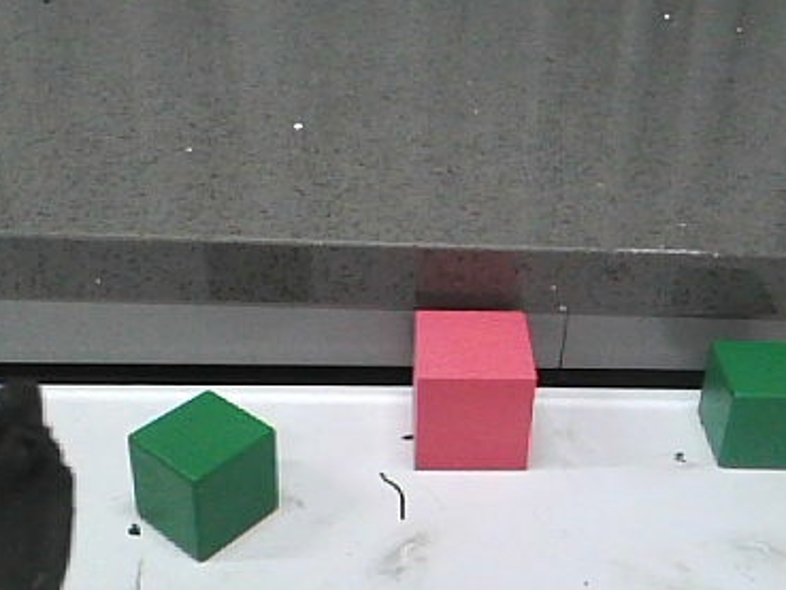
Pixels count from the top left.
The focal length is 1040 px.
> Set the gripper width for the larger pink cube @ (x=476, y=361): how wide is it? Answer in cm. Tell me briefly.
5.7 cm, roughly.
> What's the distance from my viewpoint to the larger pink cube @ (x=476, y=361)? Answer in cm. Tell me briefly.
Close to 52.1 cm.
